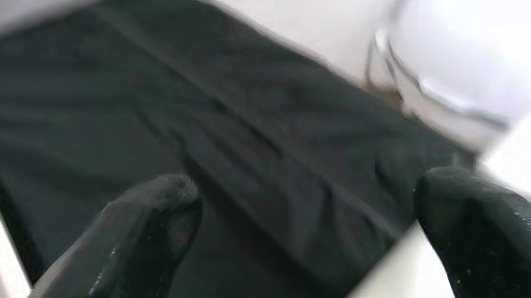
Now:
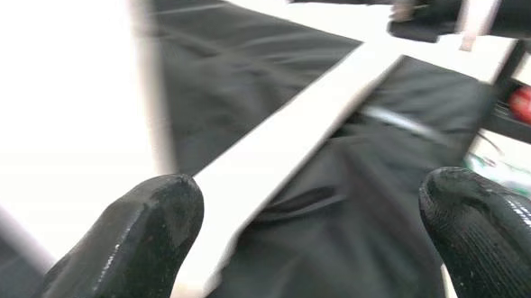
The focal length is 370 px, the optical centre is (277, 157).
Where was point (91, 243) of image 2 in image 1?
on the gripper
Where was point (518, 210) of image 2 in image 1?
on the gripper
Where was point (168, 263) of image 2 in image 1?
on the gripper
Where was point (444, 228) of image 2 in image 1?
on the gripper
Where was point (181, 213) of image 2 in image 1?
on the gripper
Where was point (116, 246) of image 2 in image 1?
on the gripper
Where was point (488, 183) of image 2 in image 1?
on the gripper
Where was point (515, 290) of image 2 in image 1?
on the gripper
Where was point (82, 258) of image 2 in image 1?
on the gripper
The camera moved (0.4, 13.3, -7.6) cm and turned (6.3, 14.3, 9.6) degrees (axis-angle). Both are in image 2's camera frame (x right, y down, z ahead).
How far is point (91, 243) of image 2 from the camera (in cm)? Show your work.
In image 1: it moves with the camera, so can't triangulate
Estimated depth ≈ 6.3 cm
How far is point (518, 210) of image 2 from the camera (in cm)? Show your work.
In image 1: it moves with the camera, so can't triangulate
Estimated depth ≈ 6.7 cm
